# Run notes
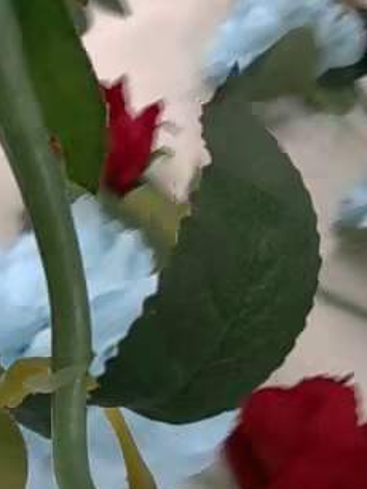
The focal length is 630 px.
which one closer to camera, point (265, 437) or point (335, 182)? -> point (265, 437)
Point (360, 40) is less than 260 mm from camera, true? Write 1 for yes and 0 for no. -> 0
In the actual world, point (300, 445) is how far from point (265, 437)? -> ~18 mm
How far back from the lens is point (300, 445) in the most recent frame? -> ~303 mm
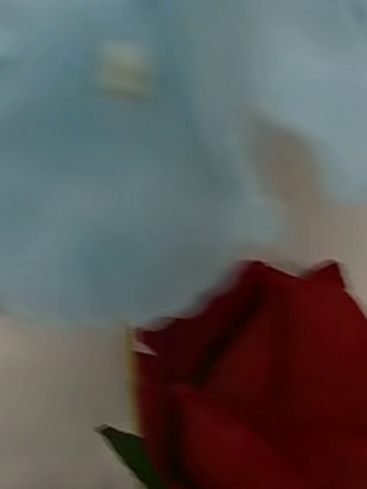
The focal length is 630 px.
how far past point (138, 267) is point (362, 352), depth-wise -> ~73 mm
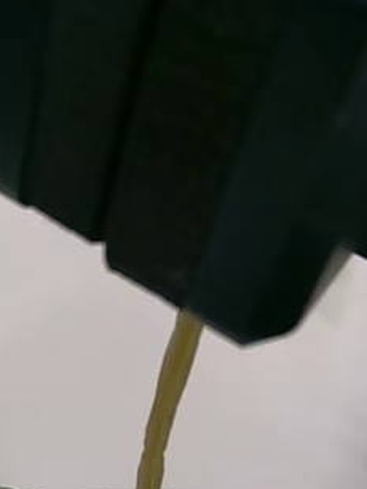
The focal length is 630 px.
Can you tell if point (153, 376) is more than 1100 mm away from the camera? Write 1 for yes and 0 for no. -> 0
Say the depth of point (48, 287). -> ~580 mm
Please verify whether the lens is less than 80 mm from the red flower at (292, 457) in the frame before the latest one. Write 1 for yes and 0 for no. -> 0
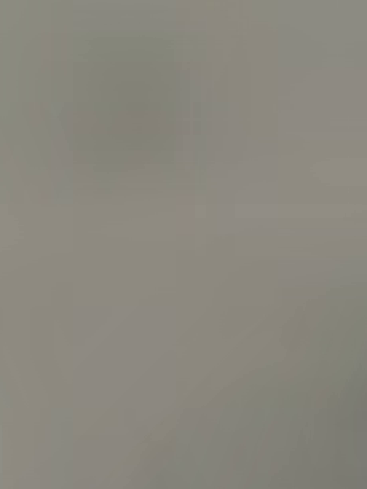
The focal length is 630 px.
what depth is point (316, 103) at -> ~336 mm
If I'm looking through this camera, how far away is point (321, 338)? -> ~332 mm
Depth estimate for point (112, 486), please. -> ~299 mm
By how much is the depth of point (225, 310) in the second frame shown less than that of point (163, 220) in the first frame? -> 204 mm
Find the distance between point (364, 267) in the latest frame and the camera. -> ~341 mm
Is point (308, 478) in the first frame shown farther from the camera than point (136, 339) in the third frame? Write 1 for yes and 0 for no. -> 0
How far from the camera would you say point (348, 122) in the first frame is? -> ~603 mm
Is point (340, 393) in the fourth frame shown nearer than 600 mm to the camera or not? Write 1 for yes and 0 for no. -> 1
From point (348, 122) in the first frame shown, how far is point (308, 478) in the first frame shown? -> ~394 mm
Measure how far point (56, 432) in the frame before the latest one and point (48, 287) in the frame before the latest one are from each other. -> ~162 mm
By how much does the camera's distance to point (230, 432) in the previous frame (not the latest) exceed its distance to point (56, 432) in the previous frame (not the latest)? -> ~79 mm
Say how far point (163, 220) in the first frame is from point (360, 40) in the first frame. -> ~325 mm
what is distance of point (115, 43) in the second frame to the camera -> ~53 mm
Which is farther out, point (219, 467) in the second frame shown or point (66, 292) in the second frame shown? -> point (219, 467) in the second frame shown
